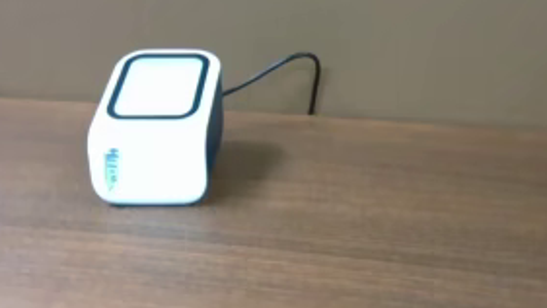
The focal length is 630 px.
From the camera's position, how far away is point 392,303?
38.4 cm

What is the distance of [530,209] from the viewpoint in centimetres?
46.5

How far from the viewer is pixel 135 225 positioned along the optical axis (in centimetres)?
48.5

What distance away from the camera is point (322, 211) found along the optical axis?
48.3 cm

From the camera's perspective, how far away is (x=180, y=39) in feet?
2.146

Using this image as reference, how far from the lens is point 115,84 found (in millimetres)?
530

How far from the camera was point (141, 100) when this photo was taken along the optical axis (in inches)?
20.21

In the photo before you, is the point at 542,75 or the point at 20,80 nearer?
the point at 542,75

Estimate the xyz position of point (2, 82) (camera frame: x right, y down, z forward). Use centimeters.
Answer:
(-29.2, -7.8, 73.7)

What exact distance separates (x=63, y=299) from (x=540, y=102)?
0.442 meters

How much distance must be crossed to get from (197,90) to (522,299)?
0.293 metres

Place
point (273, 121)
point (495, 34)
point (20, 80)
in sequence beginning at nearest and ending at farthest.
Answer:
1. point (495, 34)
2. point (273, 121)
3. point (20, 80)

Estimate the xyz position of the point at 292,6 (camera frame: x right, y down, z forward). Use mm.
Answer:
(20, -140, 604)

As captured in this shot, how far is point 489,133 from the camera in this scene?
1.928ft

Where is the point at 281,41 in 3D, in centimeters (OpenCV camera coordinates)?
(0.9, -11.0, 62.5)

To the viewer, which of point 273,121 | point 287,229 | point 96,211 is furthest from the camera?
point 273,121

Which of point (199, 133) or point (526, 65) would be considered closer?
point (199, 133)

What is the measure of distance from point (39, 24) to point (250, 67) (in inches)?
8.87

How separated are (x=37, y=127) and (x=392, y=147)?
0.347m

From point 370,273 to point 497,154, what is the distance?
0.207 metres

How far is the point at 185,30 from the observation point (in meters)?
0.647

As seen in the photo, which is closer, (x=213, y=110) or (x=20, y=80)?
(x=213, y=110)

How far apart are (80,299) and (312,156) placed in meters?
0.232
